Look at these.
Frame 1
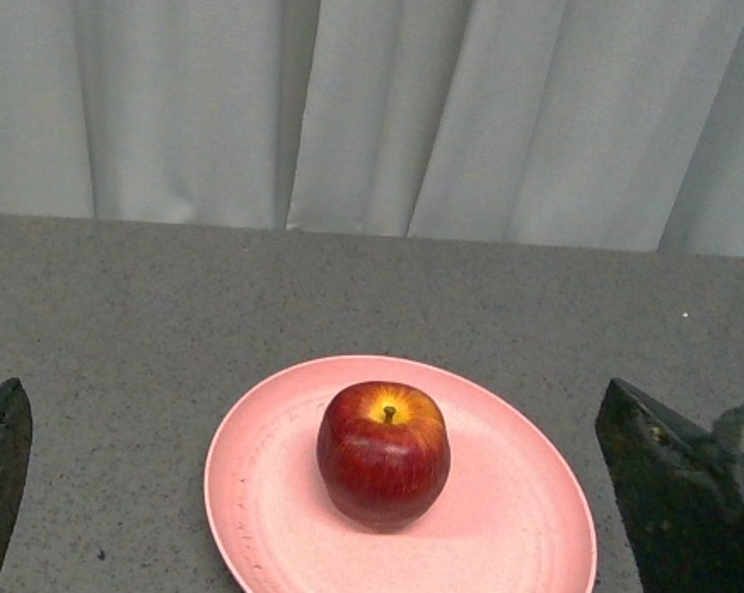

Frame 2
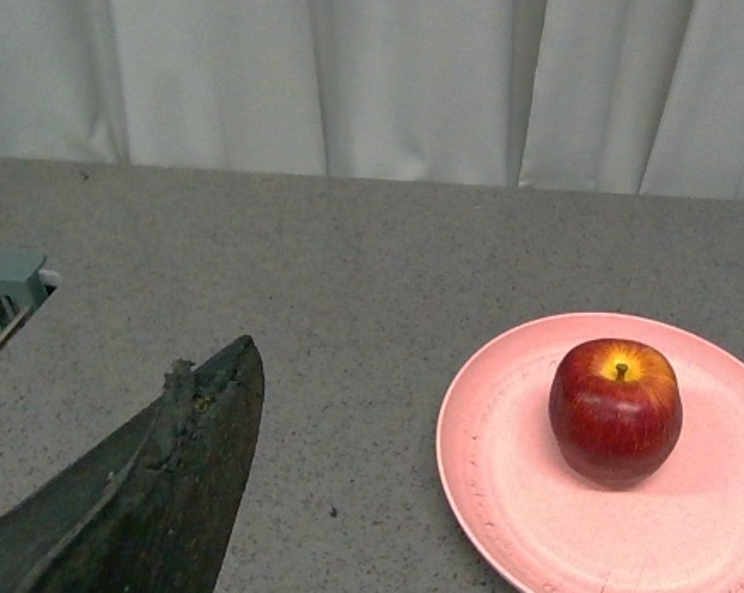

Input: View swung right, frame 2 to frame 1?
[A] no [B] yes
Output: B
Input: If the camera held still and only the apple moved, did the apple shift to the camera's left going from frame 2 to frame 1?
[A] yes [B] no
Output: A
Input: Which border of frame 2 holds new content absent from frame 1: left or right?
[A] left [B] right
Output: A
